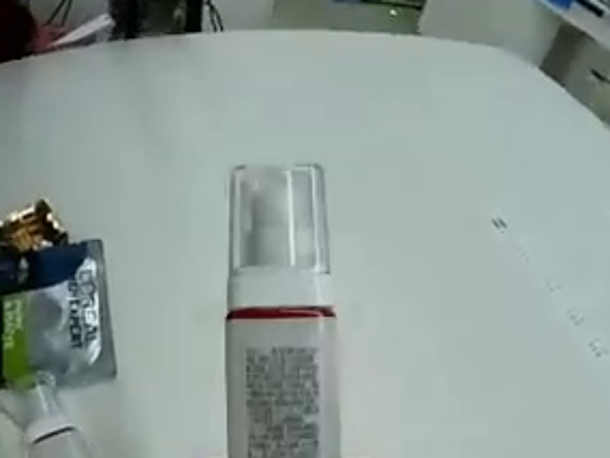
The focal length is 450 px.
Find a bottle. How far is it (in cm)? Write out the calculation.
Position in the image: (279, 330)
Endpoints: (227, 388), (334, 386)
Span in pixels = √((334 - 227)² + (388 - 386)²) = 107 px
Physical span ≈ 2.5 cm
Depth = focal length · physical span / span in pixels = 450 · 2.5 / 107 = 10.5 cm
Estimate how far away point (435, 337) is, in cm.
33.3
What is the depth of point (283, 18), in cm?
261.0
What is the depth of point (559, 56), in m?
2.29
